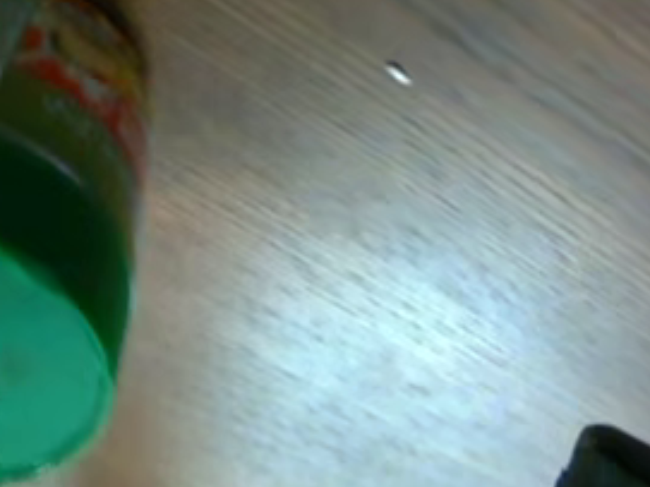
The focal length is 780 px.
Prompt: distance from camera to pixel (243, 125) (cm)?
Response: 18.5 centimeters.

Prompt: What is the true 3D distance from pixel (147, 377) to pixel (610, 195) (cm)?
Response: 13.9 centimeters.

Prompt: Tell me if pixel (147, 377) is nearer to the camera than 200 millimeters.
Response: No.

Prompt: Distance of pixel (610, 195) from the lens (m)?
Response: 0.207 meters.

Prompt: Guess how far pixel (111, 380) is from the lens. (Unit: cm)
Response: 11.6 centimeters.

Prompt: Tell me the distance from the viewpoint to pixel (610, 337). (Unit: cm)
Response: 24.1 centimeters.

